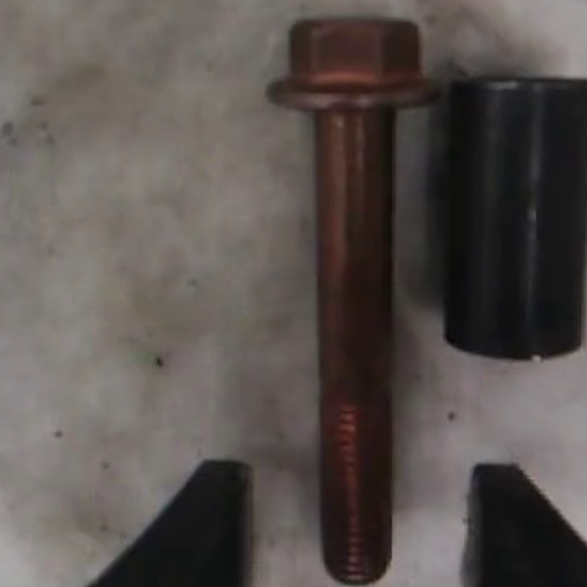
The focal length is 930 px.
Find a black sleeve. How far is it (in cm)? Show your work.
Pixel: (521, 218)
Edges: (509, 359), (521, 77)
Size in the image = sqrt((521 - 509)^2 + (359 - 77)^2) = 282 px
Real size: about 3.4 cm
Distance from the camera = focal length * real size / size in the image = 930 * 3.4 / 282 = 11.2 cm
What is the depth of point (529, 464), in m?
0.14
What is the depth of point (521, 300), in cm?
11.4
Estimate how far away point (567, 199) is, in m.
0.11
